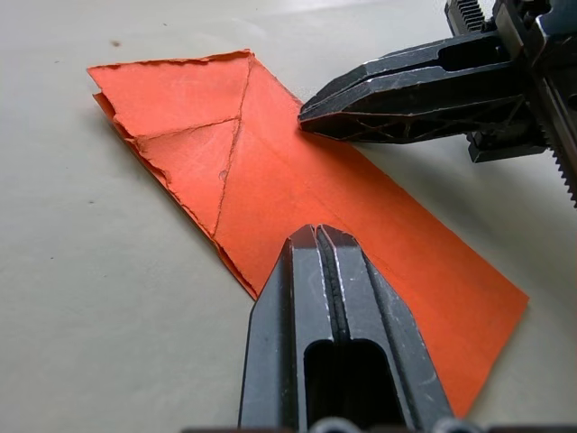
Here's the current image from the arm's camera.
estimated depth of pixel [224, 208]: 10.3 centimeters
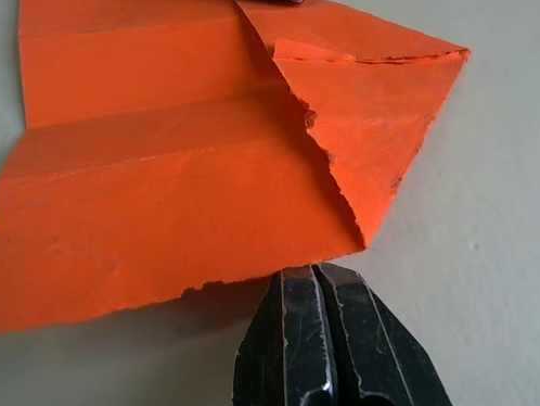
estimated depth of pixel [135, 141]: 11.6 centimeters
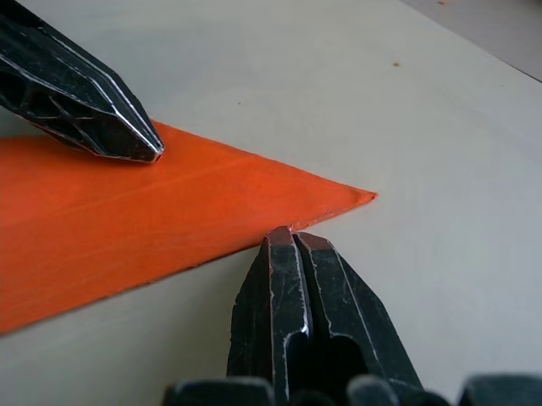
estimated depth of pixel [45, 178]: 10.8 centimeters
